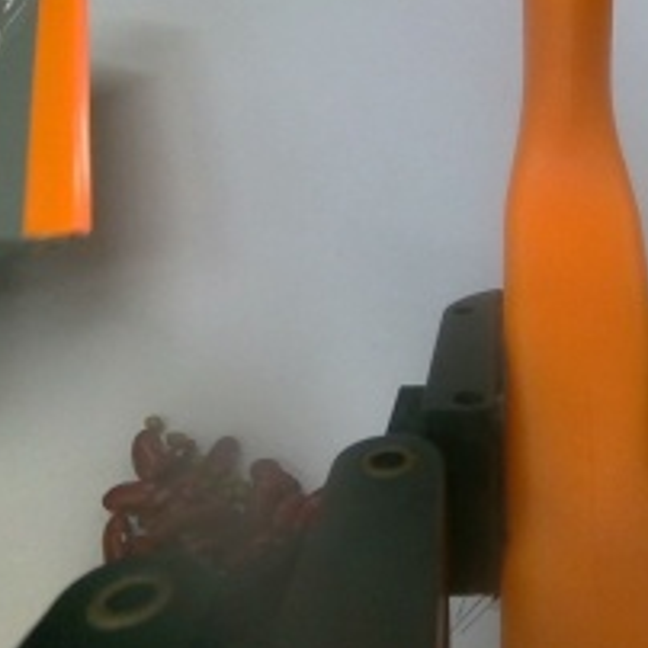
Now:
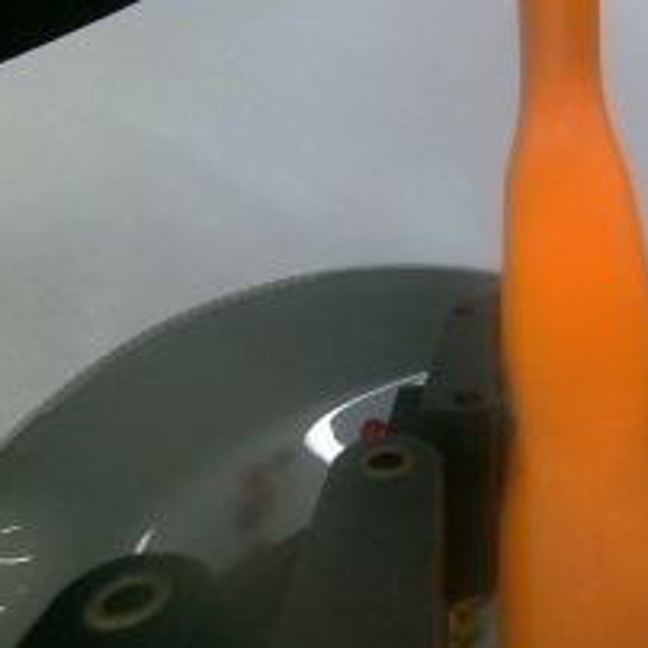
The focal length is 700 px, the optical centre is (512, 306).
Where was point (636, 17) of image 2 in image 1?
[291, 2]
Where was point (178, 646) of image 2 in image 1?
on the gripper
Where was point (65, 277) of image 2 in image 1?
out of view
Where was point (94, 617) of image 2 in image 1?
on the gripper
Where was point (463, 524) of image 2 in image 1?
on the gripper
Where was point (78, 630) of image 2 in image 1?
on the gripper
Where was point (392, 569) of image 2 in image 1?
on the gripper
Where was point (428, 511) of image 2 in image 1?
on the gripper
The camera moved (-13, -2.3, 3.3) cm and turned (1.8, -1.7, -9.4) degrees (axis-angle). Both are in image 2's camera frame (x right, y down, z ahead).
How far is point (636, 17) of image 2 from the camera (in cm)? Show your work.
In image 1: (291, 2)
Lens distortion: small
Without the rotation = (291, 2) rotated by (-1.8, 1.7, 9.4) degrees = (366, 0)
Shift in x = 366 - 636 = -270 px
Pixels from centre = 366 - 512 = -146 px
Depth = (focal length * move right - pixels from centre * move ahead) / shift = (700 * (-13) - (-146) * 3.3) / (-270) = (-9100 - (-481.8)) / (-270) = -8618.2 / (-270) = 31.9 cm
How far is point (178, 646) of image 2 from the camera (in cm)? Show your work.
In image 1: it moves with the camera, so can't triangulate
Estimated depth: about 5.2 cm
